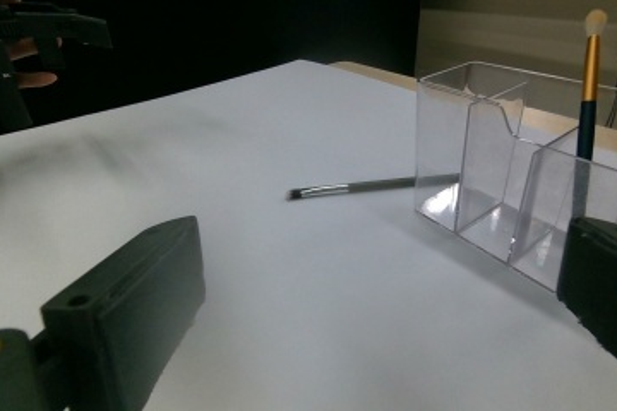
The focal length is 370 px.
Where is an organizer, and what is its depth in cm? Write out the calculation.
Position in the image: (506, 184)
Opposite edges: (521, 272), (558, 78)
Apparent size = sqrt((558 - 521)**2 + (272 - 78)**2) = 197 px
True size ~ 11.7 cm
Depth = focal length * true size / apparent size = 370 * 11.7 / 197 = 22.0 cm
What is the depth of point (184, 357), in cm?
19.7
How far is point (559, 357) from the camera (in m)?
0.181
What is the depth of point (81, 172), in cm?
38.3
